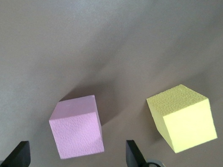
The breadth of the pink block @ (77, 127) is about 6 centimeters.
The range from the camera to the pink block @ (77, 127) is 20 centimeters.
